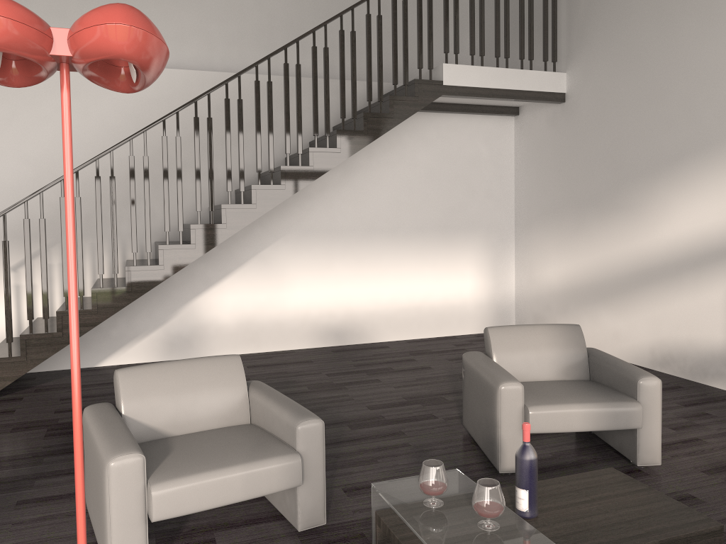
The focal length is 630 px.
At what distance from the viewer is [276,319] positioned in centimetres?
689

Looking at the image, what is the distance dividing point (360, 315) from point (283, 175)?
213cm

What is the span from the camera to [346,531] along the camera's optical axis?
2.89 m

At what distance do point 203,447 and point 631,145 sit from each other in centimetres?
493

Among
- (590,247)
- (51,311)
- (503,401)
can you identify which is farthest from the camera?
(590,247)

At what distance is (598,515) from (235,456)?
1515 mm

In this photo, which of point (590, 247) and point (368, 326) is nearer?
point (590, 247)

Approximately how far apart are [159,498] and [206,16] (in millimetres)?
6347

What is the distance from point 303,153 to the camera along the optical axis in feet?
20.0

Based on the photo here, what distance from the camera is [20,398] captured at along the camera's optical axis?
5.18m

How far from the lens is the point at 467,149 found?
7612mm

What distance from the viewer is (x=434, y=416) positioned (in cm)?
456

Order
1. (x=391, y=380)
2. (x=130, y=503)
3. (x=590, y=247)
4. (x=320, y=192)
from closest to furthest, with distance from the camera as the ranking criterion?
(x=130, y=503)
(x=391, y=380)
(x=590, y=247)
(x=320, y=192)

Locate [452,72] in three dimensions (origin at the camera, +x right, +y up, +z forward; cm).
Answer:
(91, 178, 640)

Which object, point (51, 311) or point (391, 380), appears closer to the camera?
point (391, 380)

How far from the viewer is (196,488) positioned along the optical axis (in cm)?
252

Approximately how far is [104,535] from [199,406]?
81 centimetres

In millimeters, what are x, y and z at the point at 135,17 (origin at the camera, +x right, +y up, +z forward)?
(-359, 363, 988)

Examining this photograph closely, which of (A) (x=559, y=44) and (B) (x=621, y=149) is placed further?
(A) (x=559, y=44)

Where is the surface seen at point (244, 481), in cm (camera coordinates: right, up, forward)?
(-49, -97, 262)

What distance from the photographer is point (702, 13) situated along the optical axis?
205 inches

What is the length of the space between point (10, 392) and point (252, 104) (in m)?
3.58

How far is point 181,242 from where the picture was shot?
5574 millimetres
